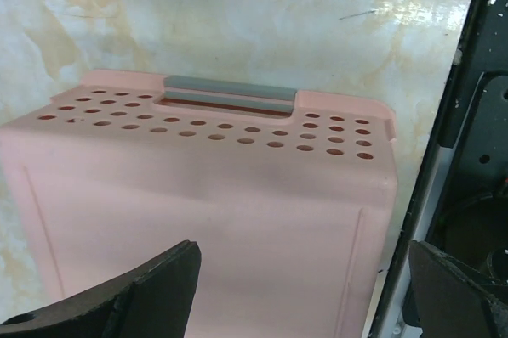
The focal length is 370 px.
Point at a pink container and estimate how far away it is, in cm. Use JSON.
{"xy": [142, 170], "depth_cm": 16.9}
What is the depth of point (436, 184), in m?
0.247
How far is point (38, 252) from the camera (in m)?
0.203
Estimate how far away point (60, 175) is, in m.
0.175
